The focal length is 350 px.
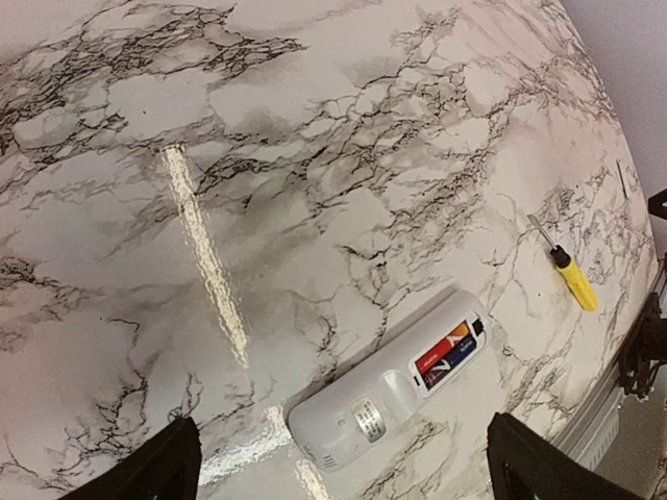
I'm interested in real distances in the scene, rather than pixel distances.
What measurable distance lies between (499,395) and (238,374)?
0.20 m

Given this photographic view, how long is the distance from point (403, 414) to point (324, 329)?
0.06 metres

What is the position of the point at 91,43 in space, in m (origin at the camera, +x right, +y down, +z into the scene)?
(-0.146, -0.125, 0.144)

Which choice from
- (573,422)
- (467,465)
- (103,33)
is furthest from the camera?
(573,422)

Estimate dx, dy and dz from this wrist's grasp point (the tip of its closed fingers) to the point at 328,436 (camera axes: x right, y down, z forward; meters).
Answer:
(-0.007, 0.037, 0.068)

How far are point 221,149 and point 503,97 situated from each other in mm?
260

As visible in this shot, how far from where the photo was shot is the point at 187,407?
0.15 meters

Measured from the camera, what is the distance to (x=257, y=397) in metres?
0.17

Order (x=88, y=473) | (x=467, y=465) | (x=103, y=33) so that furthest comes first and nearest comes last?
1. (x=467, y=465)
2. (x=103, y=33)
3. (x=88, y=473)

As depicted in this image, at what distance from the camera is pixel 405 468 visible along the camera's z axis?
199 mm

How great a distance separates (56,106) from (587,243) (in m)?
0.47

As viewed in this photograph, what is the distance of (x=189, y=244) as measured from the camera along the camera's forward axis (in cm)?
16.3

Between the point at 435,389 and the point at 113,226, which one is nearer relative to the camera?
the point at 113,226

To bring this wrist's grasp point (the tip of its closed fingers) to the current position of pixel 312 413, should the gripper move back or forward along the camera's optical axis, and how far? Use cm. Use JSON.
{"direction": "forward", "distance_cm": 7.2}

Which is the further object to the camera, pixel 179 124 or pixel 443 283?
pixel 443 283

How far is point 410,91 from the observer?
0.23m

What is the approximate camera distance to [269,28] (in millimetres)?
193

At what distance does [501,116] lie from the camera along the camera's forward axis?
277 millimetres

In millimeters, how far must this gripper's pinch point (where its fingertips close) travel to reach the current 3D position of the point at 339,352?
97

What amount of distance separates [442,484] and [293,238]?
0.20 m

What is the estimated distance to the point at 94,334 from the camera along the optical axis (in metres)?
0.14

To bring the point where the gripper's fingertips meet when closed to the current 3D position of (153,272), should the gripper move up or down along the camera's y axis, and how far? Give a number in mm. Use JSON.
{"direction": "up", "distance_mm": 46}

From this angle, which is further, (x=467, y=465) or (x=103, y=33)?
(x=467, y=465)

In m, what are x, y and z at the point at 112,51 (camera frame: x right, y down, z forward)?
(-0.132, -0.119, 0.150)

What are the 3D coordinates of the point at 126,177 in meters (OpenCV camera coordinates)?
(-0.107, -0.040, 0.152)

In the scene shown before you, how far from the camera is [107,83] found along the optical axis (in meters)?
0.15

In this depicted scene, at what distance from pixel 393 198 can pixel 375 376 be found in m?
0.11
